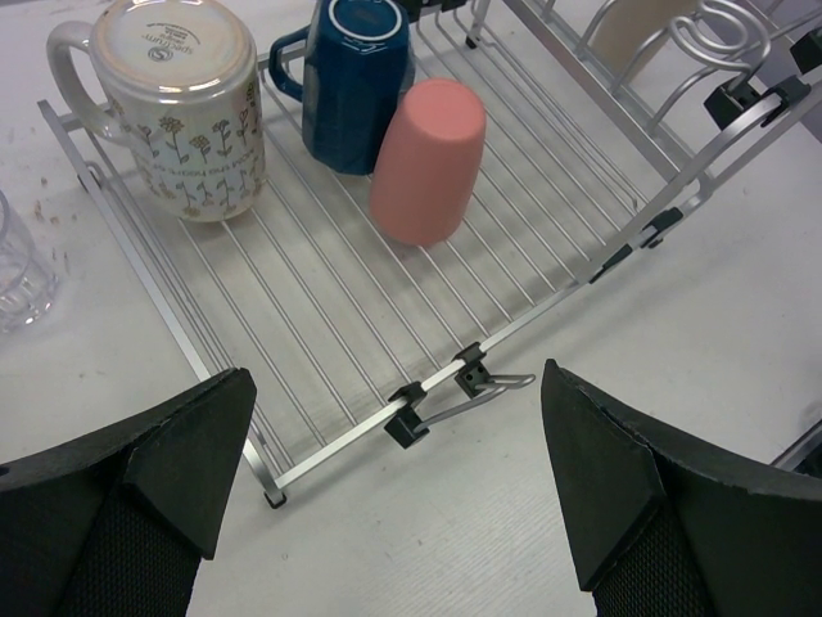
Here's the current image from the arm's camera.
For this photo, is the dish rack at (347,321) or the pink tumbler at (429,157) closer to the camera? pink tumbler
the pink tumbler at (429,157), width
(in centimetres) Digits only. 6.6
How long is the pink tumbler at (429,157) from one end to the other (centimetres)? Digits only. 11.9
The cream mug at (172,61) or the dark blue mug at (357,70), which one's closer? cream mug
